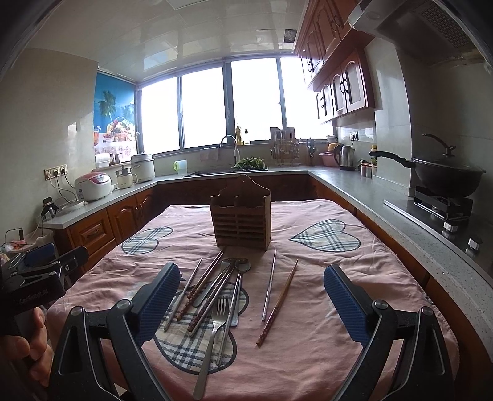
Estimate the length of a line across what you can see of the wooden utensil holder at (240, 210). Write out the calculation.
True size ≈ 18.9 cm
Edge pixels: (240, 175), (240, 246)
Size in the image = 246 − 175 = 71 px
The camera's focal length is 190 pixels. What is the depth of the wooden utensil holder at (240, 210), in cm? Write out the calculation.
Distance = focal length × true size ÷ size in the image = 190 × 18.9 ÷ 71 = 50.6 cm
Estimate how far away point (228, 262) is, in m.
0.428
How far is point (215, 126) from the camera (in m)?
2.212
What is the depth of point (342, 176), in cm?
116.9
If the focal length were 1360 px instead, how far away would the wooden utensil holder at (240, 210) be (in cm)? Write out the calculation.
Distance = focal length × true size ÷ size in the image = 1360 × 18.9 ÷ 71 = 362.0 cm
